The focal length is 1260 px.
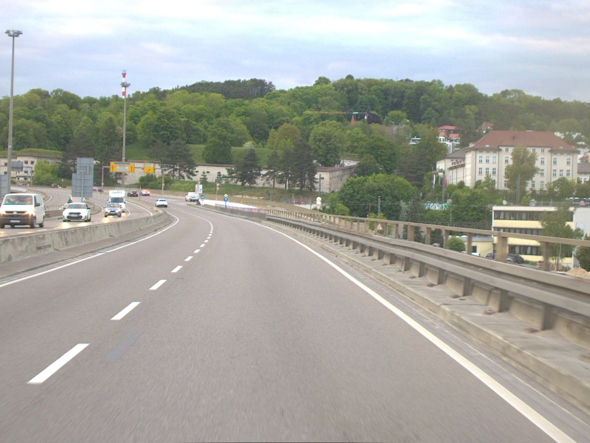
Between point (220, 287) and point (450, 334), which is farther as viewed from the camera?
point (220, 287)

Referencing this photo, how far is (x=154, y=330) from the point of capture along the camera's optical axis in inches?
586

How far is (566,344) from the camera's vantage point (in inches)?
479

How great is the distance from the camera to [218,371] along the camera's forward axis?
37.3ft

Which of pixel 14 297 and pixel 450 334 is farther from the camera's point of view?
pixel 14 297

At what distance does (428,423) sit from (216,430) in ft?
4.83

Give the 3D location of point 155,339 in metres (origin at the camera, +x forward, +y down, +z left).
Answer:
(13.94, 1.29, 1.55)

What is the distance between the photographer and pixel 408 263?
2780cm

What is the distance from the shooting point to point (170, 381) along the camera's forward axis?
421 inches

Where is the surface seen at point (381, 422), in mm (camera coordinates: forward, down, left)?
(8798, 1388, -600)

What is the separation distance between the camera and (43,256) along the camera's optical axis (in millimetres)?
31875

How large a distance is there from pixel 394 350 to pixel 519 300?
3077mm

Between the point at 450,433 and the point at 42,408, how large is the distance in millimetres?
3030

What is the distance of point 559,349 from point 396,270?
1405cm

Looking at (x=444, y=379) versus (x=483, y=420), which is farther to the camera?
(x=444, y=379)

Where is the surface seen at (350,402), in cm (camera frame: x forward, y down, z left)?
(962, 137, -42)

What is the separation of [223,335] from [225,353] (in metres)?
1.65

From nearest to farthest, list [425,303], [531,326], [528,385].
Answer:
[528,385], [531,326], [425,303]

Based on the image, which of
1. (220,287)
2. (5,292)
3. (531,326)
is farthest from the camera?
(220,287)

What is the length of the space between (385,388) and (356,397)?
25.3 inches

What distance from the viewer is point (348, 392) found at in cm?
1013

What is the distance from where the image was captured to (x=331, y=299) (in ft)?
65.3

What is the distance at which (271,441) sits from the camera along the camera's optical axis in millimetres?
8150
